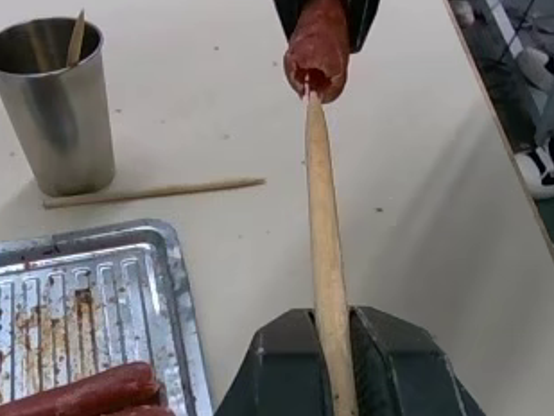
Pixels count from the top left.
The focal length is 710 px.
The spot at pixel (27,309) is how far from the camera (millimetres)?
330 millimetres

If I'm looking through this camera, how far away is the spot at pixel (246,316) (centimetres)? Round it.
33 centimetres

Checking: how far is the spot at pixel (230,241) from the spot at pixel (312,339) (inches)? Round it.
12 inches

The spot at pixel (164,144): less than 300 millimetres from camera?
no

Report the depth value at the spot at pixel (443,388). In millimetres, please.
70 millimetres

